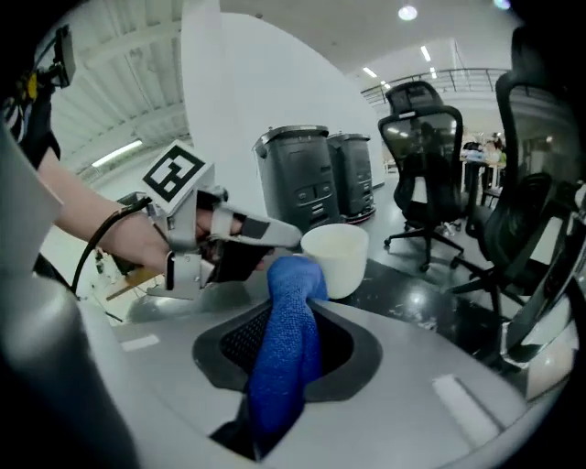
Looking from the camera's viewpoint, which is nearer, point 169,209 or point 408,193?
point 169,209

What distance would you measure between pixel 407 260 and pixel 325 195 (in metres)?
0.819

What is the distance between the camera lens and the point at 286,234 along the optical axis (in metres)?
0.162

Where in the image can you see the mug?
(336, 258)

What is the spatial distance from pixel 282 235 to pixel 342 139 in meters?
1.516

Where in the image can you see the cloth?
(285, 354)

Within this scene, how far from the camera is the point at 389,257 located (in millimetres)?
947

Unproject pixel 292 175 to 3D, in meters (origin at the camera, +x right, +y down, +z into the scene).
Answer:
(-0.001, -0.391, 0.907)

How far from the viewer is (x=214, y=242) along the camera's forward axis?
6.15 inches

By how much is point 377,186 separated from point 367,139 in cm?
200.3

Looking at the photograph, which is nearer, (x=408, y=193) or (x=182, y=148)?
(x=182, y=148)

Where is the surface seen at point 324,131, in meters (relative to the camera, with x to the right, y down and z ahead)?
(0.234, -0.741, 0.869)

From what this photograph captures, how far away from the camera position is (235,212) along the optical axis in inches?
5.38

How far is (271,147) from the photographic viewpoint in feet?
2.764

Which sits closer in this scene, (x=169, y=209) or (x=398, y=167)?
(x=169, y=209)

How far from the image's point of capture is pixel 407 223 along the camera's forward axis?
1.152 meters

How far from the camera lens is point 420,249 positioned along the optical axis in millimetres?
896

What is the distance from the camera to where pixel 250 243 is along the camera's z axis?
144 mm

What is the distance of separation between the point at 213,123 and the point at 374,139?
3.386 m
